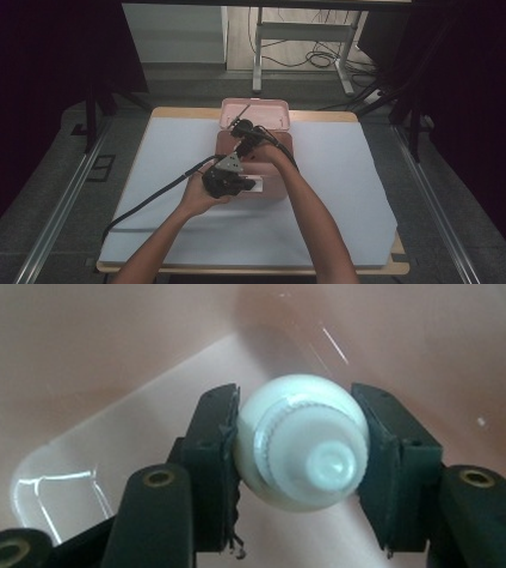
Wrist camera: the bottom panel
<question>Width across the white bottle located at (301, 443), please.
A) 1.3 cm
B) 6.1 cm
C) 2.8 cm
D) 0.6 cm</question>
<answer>C)</answer>
